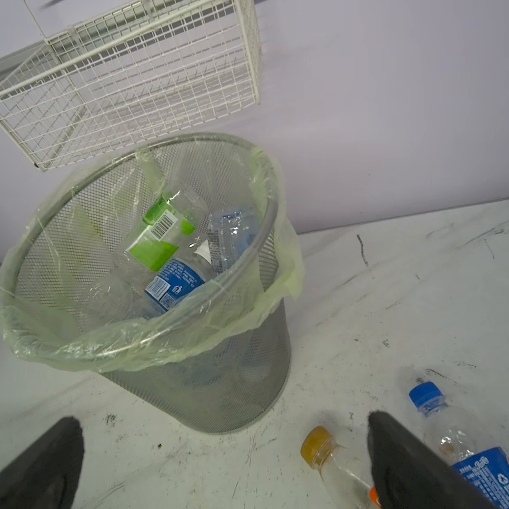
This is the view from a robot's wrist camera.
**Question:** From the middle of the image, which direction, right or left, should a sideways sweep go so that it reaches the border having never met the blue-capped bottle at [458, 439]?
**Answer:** Left.

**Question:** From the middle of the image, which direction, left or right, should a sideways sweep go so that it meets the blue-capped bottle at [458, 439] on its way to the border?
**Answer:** Right.

